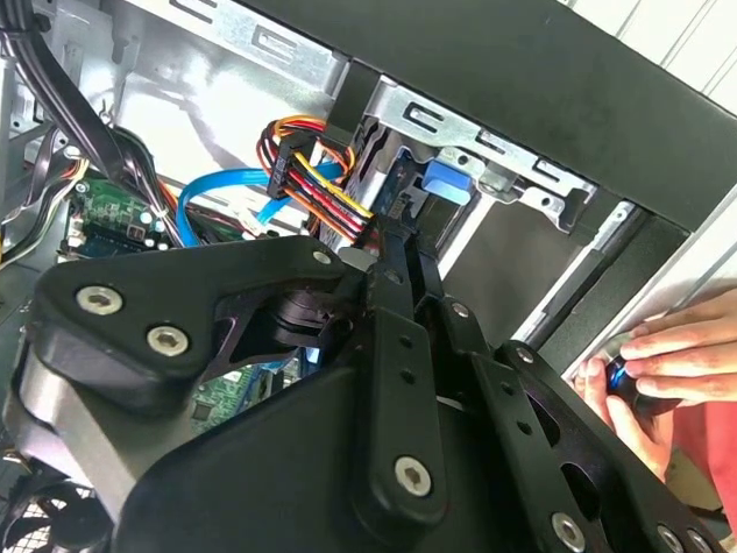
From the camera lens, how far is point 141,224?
312 mm

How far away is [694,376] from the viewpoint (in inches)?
14.32

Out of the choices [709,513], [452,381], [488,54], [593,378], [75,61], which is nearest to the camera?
[452,381]

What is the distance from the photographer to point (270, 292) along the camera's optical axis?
0.318ft

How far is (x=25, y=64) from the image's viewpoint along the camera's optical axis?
0.510ft

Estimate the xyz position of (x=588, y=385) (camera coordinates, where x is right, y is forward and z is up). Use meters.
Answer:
(0.201, 0.420, -0.100)

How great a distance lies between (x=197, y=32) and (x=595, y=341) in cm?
17.6

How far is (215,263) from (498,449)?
6.2cm

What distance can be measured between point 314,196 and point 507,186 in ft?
0.224

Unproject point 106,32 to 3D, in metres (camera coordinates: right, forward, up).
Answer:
(-0.124, 0.215, 0.116)

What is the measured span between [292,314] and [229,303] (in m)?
0.025

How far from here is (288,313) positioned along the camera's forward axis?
0.110m

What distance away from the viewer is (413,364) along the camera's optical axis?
0.283 feet

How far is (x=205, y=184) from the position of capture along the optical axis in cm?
17.3

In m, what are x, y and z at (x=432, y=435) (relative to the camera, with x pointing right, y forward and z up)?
(0.010, 0.072, -0.025)

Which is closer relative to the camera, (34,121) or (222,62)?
(34,121)

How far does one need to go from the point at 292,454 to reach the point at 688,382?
40.3 cm

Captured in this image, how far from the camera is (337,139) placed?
0.140 metres

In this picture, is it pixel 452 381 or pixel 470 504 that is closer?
pixel 470 504

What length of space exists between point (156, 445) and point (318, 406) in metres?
0.025

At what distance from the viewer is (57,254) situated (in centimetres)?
33.2

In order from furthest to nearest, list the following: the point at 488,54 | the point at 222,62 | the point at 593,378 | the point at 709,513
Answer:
the point at 709,513
the point at 593,378
the point at 222,62
the point at 488,54

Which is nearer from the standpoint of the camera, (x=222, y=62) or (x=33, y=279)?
(x=222, y=62)
